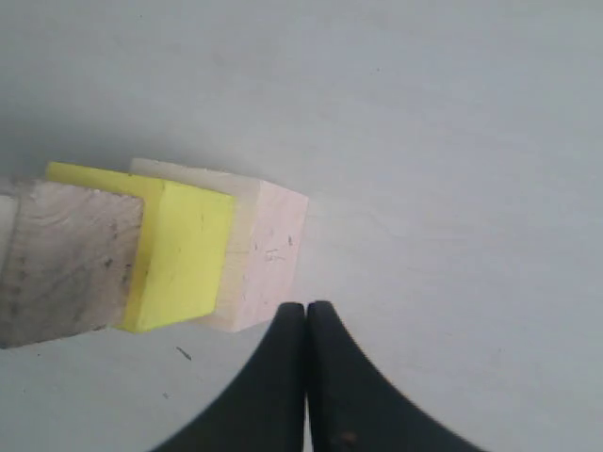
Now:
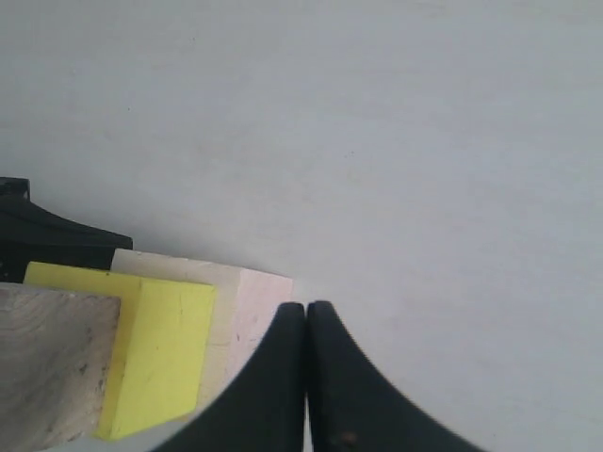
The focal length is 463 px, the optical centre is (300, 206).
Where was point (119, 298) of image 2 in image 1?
[142, 199]
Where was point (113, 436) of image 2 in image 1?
[138, 329]
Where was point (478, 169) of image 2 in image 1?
[511, 91]
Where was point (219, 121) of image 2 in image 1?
[237, 28]
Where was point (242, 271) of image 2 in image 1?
[261, 184]
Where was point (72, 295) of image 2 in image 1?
[96, 190]
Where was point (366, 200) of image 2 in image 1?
[390, 119]
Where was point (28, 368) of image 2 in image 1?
[56, 257]
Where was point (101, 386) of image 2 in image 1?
[125, 281]
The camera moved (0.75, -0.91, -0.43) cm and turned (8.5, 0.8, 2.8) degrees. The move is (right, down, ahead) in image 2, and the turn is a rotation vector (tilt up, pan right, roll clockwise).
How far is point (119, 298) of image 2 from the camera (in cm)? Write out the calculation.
Match in image 1: (142, 199)
Lens distortion: small
Without the rotation = (142, 199) rotated by (-8.5, -0.8, -2.8) degrees = (135, 276)
Parallax in y = 276 - 298 = -22 px
Pixels from centre = 276 - 206 = 70 px
Depth = (focal length * move down - pixels from centre * move ahead) / parallax = (463 * (-0.91) - 70 * (-0.43)) / (-22) = (-421.33 - (-30.1)) / (-22) = -391.23 / (-22) = 17.8 cm
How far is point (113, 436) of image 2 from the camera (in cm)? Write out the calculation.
Match in image 1: (138, 329)
Lens distortion: small
Without the rotation = (138, 329) rotated by (-8.5, -0.8, -2.8) degrees = (130, 416)
Parallax in y = 416 - 436 = -20 px
Pixels from centre = 416 - 206 = 210 px
Depth = (focal length * move down - pixels from centre * move ahead) / parallax = (463 * (-0.91) - 210 * (-0.43)) / (-20) = (-421.33 - (-90.3)) / (-20) = -331.03 / (-20) = 16.6 cm
